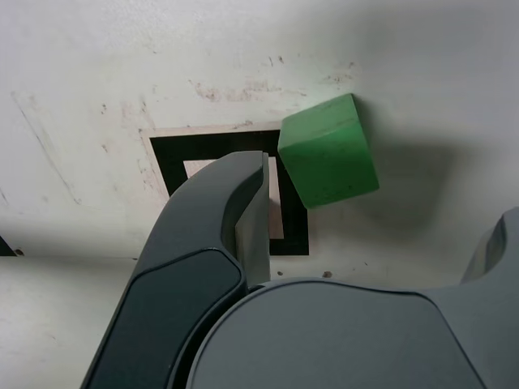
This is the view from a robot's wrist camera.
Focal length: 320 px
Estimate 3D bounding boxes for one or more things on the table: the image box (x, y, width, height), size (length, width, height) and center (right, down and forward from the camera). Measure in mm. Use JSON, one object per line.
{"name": "green cube", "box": [278, 94, 101, 114], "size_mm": [42, 39, 37], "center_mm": [36, -25, 171]}

